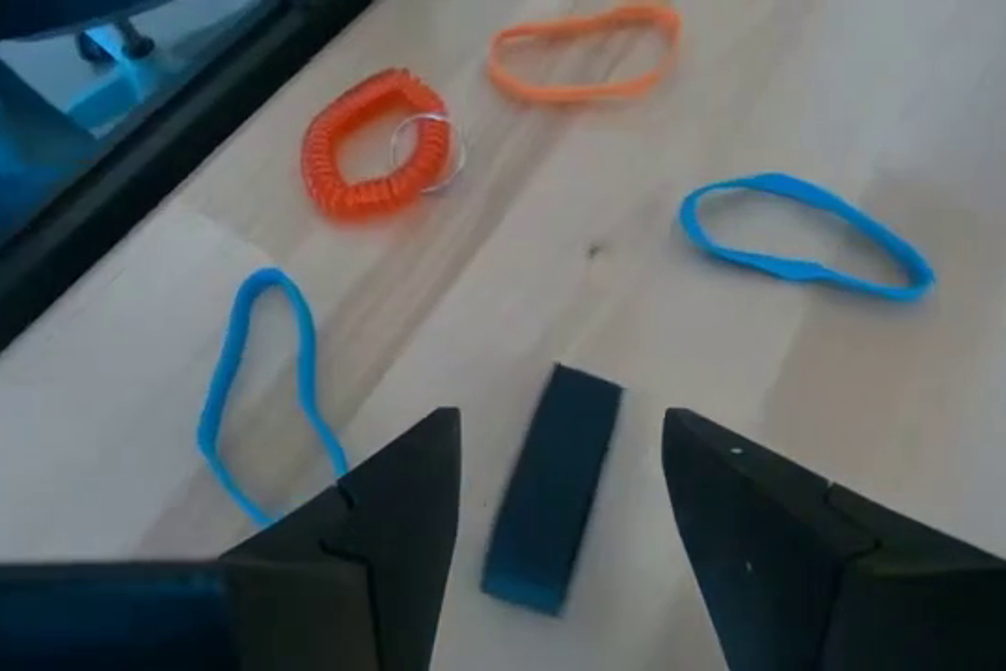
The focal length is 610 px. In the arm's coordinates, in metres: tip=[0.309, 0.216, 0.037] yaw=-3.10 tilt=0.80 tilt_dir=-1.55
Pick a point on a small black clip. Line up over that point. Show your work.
Small black clip: at (554, 479)
Where the gripper would land: (556, 475)
Error right in the image ≈ -0.001 m
Error up in the image ≈ -0.001 m
Image right, in the arm's axes = (cos(yaw), sin(yaw)) = (cos(-3.10), sin(-3.10)) = (-0.999, -0.042)
Image up, in the arm's axes = (-sin(yaw), cos(yaw)) = (0.042, -0.999)
Move = error right × image right + error up × image up = -0.001 × (-0.999, -0.042) + (-0.001) × (0.042, -0.999) = (0.001, 0.001) m
Target = tip + move = (0.309, 0.216) + (0.001, 0.001) = (0.310, 0.217) m
Distance to move = √(0.001² + 0.001²) = 0.001 m
Lined up to begin with (within 0.02 m)? 0.001 < 0.02, so yes
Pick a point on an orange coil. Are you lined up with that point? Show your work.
Orange coil: at (377, 138)
Where the gripper would land: (556, 475)
Error right in the image ≈ -0.055 m
Error up in the image ≈ 0.111 m
Image right, in the arm's axes = (cos(yaw), sin(yaw)) = (cos(-3.10), sin(-3.10)) = (-0.999, -0.042)
Image up, in the arm's axes = (-sin(yaw), cos(yaw)) = (0.042, -0.999)
Move = error right × image right + error up × image up = -0.055 × (-0.999, -0.042) + 0.111 × (0.042, -0.999) = (0.060, -0.109) m
Target = tip + move = (0.309, 0.216) + (0.060, -0.109) = (0.369, 0.107) m
Distance to move = √(0.060² + (-0.109)²) = 0.124 m
Lined up (within 0.02 m)? 0.124 ≥ 0.02, so no
